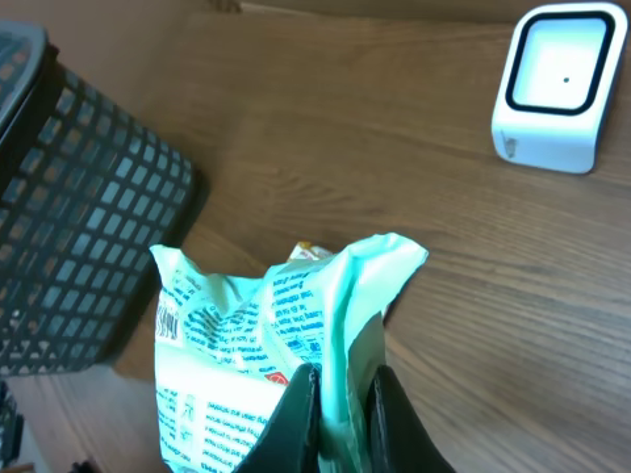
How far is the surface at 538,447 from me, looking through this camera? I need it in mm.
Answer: 330 mm.
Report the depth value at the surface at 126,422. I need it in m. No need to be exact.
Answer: 0.61 m.
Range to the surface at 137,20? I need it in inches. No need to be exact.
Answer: 35 in.
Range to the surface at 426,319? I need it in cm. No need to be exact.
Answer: 42 cm.
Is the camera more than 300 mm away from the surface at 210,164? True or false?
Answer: True.
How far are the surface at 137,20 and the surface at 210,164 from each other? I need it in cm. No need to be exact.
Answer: 42 cm.
